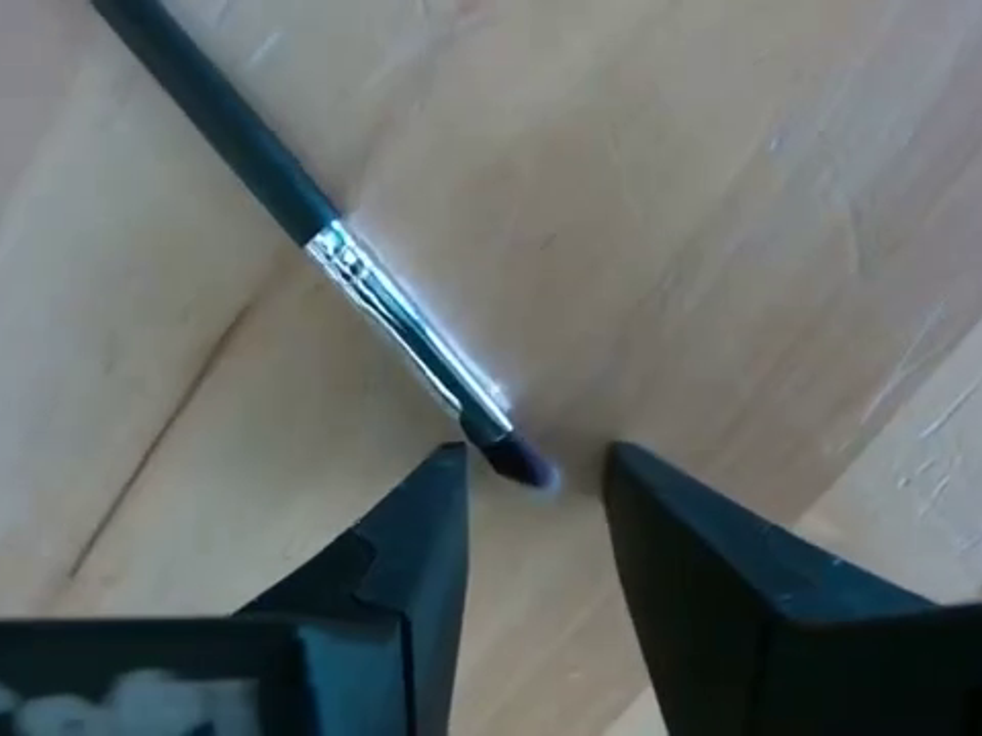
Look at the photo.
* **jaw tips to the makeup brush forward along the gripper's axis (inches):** 0.4
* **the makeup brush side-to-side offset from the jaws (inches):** left by 1.8
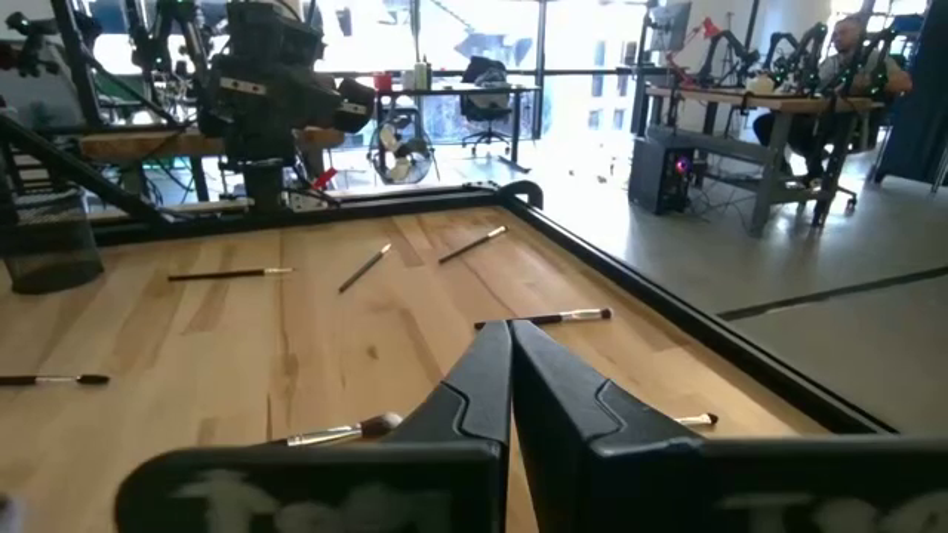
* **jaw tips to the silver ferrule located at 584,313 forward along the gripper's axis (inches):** 13.0
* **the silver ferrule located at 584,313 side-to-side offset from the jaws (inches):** right by 3.9
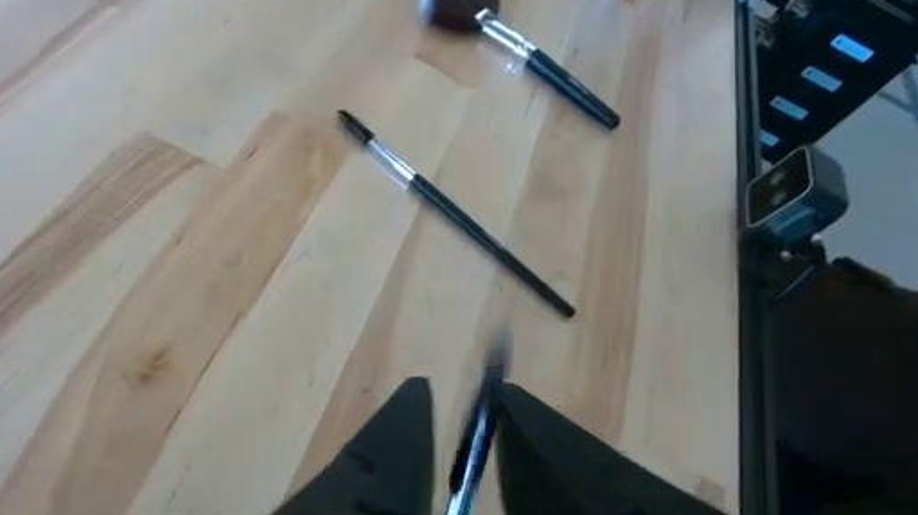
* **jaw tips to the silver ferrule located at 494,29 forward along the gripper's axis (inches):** 12.5
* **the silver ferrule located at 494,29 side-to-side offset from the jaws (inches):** right by 1.5
